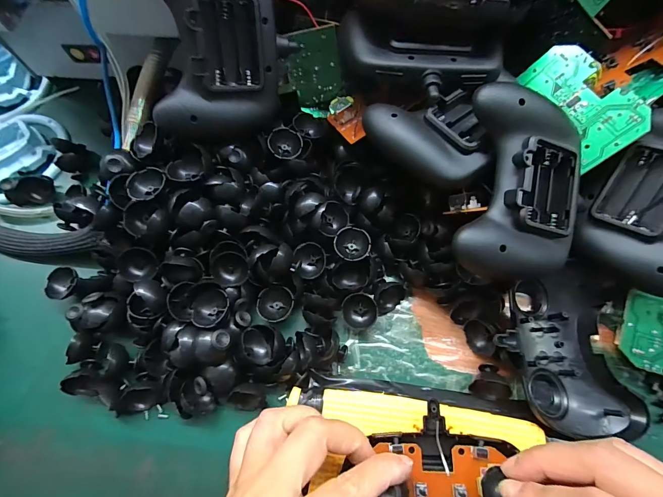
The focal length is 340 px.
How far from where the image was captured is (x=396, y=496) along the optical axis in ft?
0.561

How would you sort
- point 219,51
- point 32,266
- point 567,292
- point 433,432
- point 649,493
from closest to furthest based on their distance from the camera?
point 649,493 → point 433,432 → point 219,51 → point 567,292 → point 32,266

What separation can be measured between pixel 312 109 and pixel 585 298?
10.70 inches

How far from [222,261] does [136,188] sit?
81 mm

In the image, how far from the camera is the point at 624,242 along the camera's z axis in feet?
0.787

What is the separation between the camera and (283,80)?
27.6 centimetres

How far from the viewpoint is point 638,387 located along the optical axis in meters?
0.248

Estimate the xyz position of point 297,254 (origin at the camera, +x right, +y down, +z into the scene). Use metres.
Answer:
(-0.026, 0.005, 0.261)

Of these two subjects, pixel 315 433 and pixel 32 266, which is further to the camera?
pixel 32 266

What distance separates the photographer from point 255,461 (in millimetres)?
168

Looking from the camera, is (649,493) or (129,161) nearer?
(649,493)

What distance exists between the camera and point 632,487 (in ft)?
0.461

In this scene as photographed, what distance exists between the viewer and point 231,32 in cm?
22.8

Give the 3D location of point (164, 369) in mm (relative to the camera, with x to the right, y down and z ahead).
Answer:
(-120, 87, 243)

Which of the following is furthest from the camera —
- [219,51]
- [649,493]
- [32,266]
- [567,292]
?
[32,266]

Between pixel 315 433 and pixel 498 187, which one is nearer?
pixel 315 433

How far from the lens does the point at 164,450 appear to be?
23.4 centimetres

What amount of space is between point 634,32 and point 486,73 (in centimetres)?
13.6

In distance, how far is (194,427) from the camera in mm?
238

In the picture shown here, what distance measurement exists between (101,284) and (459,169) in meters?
0.279

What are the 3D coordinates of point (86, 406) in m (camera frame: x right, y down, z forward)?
(-0.177, 0.115, 0.245)

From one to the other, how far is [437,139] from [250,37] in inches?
5.79

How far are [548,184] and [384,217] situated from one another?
0.372 ft
